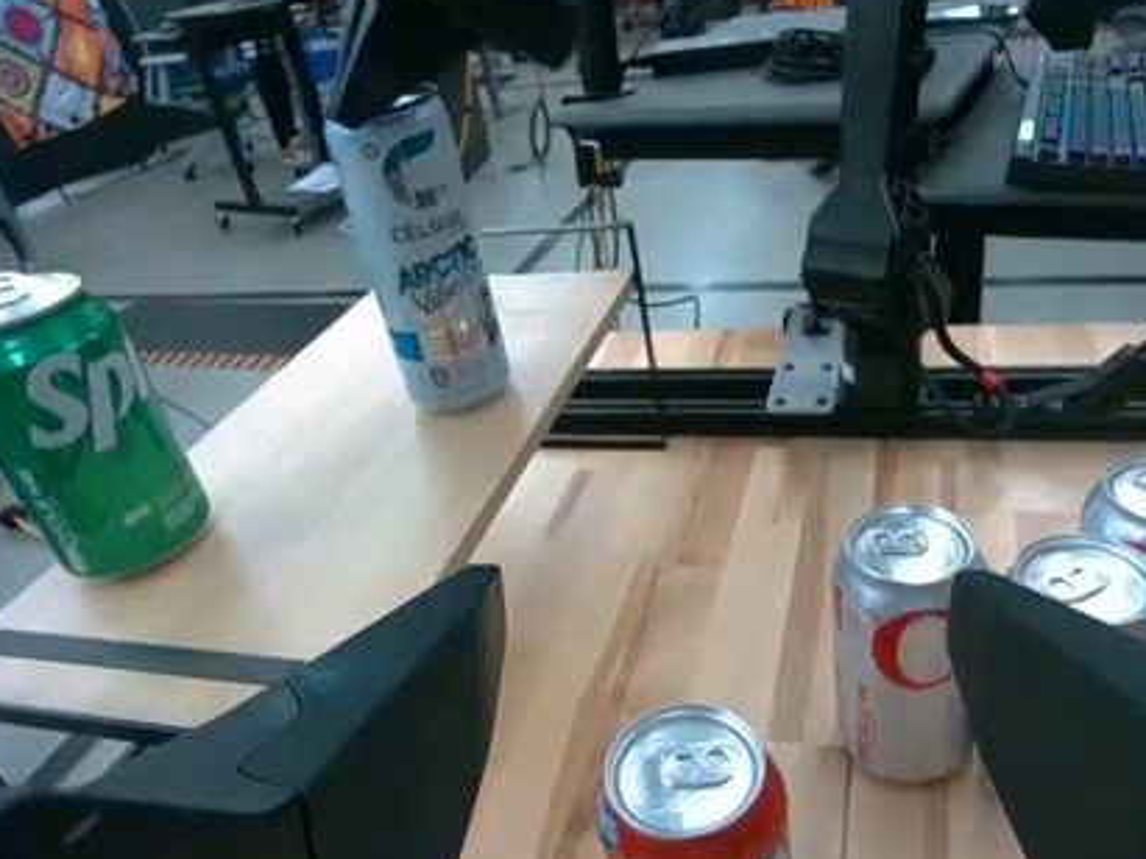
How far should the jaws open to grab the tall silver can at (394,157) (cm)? 5.5 cm
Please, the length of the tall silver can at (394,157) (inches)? 5.9 in
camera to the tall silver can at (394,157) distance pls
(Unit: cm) 40.2 cm
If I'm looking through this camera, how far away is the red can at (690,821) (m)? 0.285 m
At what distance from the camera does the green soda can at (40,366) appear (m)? 0.339 m
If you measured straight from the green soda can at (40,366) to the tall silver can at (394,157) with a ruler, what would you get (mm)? 166 mm
